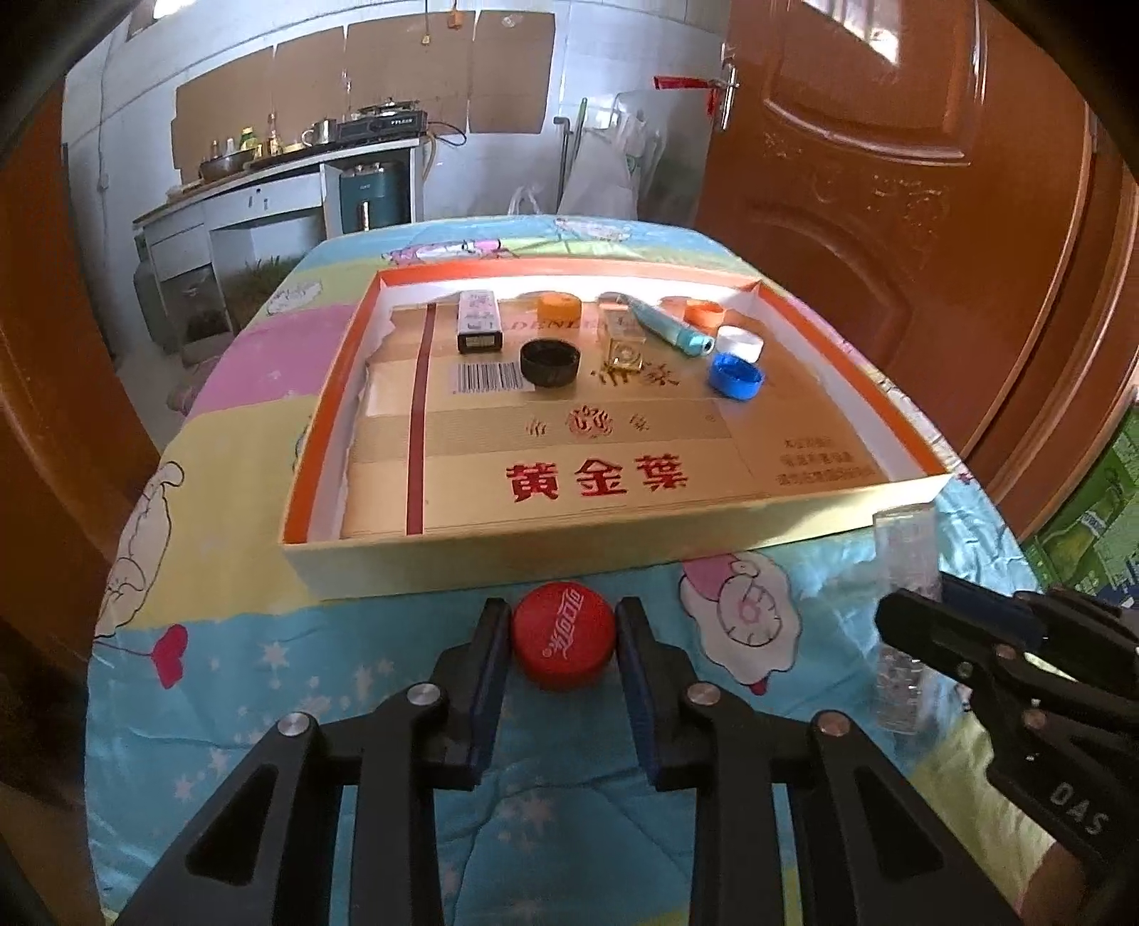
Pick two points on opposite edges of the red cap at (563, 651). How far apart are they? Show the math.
Physical size: about 3.1 cm
Edges: (563, 581), (563, 691)
Size in the image = 691 - 581 = 110 px
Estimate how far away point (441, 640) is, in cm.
13.0
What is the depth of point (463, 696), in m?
0.08
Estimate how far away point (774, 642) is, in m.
0.14
